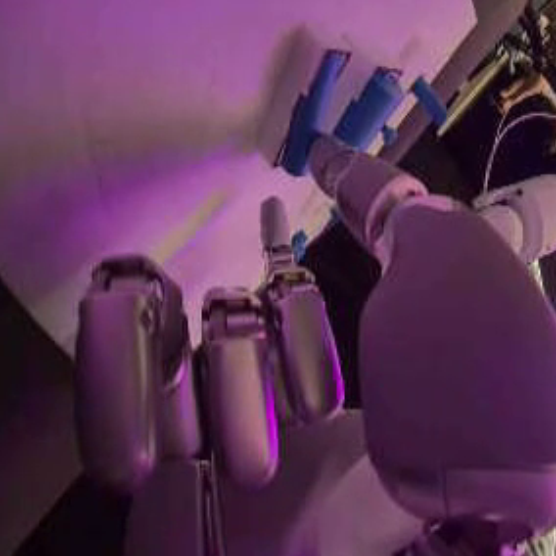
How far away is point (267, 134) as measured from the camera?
0.118 metres

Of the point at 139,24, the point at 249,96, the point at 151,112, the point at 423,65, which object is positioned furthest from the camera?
the point at 423,65

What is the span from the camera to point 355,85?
0.107m

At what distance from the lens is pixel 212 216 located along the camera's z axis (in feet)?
0.451

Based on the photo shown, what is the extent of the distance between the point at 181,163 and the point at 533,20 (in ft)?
3.003

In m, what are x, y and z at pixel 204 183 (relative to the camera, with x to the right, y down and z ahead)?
(-0.033, -0.033, 0.113)

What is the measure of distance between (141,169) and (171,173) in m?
0.014

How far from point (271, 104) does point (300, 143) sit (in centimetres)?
1.9

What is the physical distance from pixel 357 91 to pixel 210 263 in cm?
12.2

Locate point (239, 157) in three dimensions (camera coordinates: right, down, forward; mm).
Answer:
(-19, -44, 119)

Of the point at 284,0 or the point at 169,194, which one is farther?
the point at 169,194

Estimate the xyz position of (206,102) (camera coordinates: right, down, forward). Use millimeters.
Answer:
(-26, -46, 82)

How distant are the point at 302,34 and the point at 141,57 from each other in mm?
60

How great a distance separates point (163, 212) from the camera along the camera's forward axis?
106 mm

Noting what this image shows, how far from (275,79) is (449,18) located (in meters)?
0.167

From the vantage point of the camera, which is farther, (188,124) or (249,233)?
(249,233)

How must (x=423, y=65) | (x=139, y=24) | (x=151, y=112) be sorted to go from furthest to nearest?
(x=423, y=65) > (x=151, y=112) > (x=139, y=24)

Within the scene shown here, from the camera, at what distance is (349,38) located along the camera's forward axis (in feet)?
0.328

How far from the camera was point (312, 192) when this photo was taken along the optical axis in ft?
0.784

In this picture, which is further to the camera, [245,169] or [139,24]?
[245,169]

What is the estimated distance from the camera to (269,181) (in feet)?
0.516

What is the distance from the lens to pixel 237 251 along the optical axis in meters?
0.201

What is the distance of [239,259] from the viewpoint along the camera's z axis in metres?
0.218
